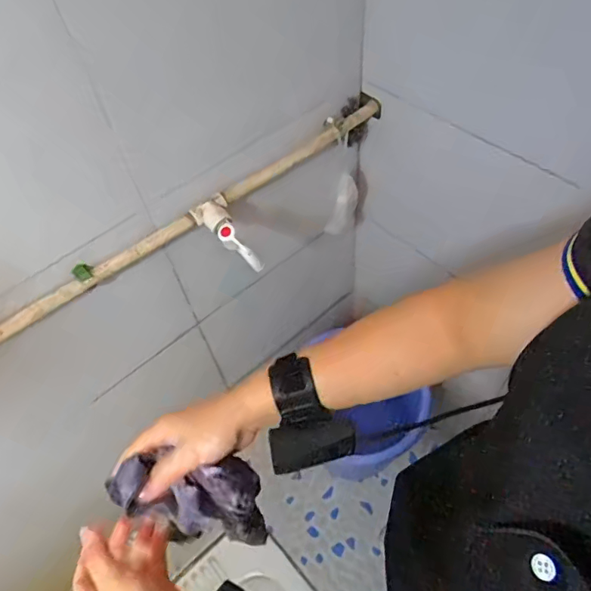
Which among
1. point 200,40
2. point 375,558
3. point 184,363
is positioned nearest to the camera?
point 200,40

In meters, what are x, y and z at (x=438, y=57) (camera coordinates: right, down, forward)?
(0.129, -0.214, 0.428)

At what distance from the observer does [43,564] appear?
0.96m

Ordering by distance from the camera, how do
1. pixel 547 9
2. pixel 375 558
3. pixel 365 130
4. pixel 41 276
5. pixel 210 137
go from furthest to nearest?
pixel 375 558
pixel 365 130
pixel 210 137
pixel 41 276
pixel 547 9

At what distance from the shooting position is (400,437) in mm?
991

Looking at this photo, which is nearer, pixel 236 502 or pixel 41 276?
pixel 236 502

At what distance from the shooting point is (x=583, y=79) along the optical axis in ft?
1.42

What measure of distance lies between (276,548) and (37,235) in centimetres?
94.8

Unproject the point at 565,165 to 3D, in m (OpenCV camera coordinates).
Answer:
(0.329, -0.158, 0.580)

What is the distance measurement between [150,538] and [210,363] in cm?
66.8

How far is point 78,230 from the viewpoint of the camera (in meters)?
0.67

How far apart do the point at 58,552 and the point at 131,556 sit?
2.314 ft

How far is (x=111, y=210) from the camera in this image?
0.66 metres

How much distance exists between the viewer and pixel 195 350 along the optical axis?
1069mm

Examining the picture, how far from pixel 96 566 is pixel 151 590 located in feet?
0.15

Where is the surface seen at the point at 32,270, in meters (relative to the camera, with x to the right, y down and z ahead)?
(-0.374, -0.035, 0.678)

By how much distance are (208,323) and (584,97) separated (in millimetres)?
796

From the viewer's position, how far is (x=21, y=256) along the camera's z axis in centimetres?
66.7

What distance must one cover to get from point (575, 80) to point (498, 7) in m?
0.17

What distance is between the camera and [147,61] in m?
0.69

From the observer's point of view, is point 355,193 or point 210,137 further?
point 355,193

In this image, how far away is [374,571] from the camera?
1.19 metres
